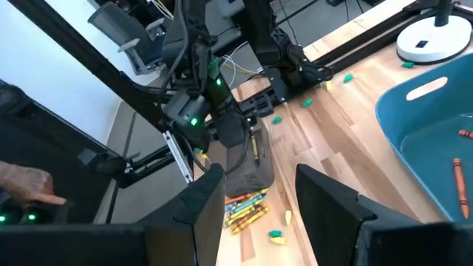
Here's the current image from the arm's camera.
(1) If a tool must reach the orange crayon at column 457, row 162 from the side facing the blue crayon at column 260, row 196, is that right or left, from the camera's view?
Solution: Left.
(2) If the orange crayon at column 457, row 162 must leave the photo by the nearest side, which way does it travel, right or left?
Solution: Right.
(3) If this photo were flipped upside down, would the yellow crayon at column 261, row 213 appear above the orange crayon at column 457, row 162?
Solution: Yes.
